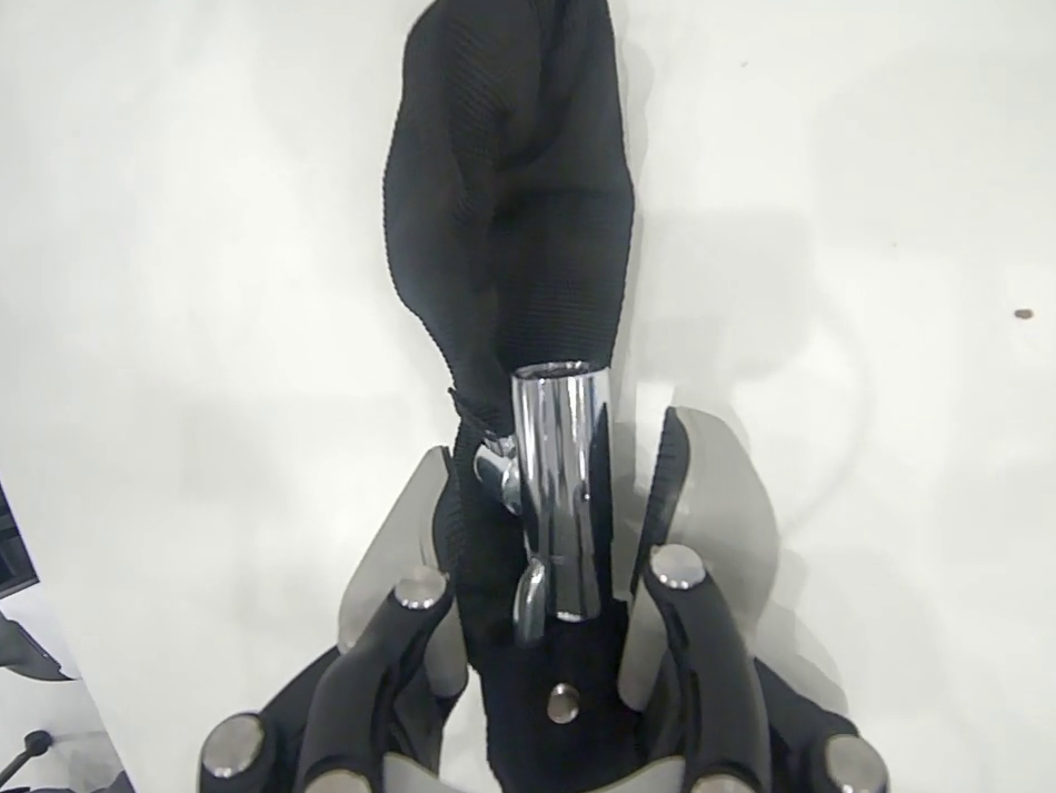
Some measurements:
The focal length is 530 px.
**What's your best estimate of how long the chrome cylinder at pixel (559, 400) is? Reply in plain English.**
In real life, the chrome cylinder at pixel (559, 400) is about 5.2 centimetres long.

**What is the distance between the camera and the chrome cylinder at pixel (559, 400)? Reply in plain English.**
Along the camera's viewing axis, the chrome cylinder at pixel (559, 400) is 10.5 centimetres out.

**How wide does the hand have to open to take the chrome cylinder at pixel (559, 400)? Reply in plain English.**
Side to side, the width of the chrome cylinder at pixel (559, 400) is about 1.8 centimetres.

